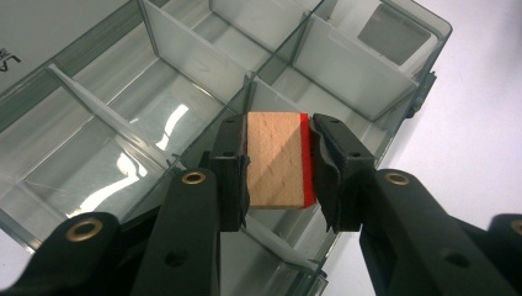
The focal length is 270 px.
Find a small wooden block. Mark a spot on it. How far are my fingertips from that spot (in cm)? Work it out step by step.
Where the fingertips would meet: pixel (285, 152), depth ≈ 11.2 cm
Small wooden block: pixel (280, 167), depth ≈ 9.5 cm
Ahead = object depth − fingertip depth = 9.5 − 11.2 = -1.7 cm
Right of the fingertips ≈ -0.3 cm
Down from the fingertips ≈ 0.5 cm
Straight-line distance = √(ahead² + right² + down²) = √((-1.7)² + (-0.3)² + 0.5²) = 1.8 cm
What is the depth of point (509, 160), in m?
0.17
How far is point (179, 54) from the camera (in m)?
0.14
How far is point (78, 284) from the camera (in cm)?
4.6
